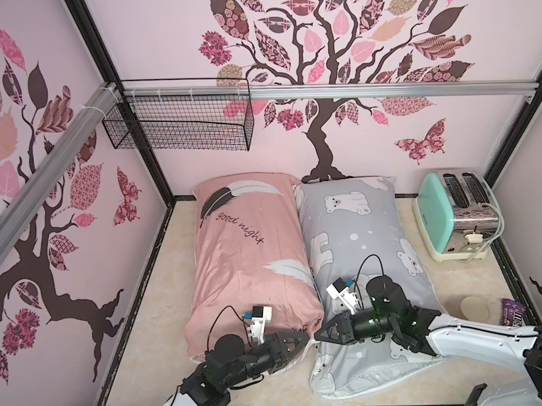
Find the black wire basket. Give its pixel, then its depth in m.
(185, 117), 0.978 m
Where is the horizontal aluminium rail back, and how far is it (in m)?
(192, 90), 0.927 m
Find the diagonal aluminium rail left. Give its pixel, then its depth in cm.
(104, 100), 84.6 cm
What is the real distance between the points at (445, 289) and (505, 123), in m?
0.585
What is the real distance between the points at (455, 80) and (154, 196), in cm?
106.7
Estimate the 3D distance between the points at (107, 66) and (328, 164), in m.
0.708
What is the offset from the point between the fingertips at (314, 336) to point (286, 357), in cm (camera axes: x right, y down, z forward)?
-5.9, 2.7, -5.6
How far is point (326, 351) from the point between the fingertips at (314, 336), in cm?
9.8
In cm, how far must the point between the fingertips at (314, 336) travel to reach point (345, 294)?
11.9
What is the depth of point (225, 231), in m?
0.948
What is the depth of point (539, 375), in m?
0.438
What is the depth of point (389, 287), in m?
0.654
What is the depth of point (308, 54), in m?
0.891
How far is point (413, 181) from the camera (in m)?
1.233
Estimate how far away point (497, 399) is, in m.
0.598
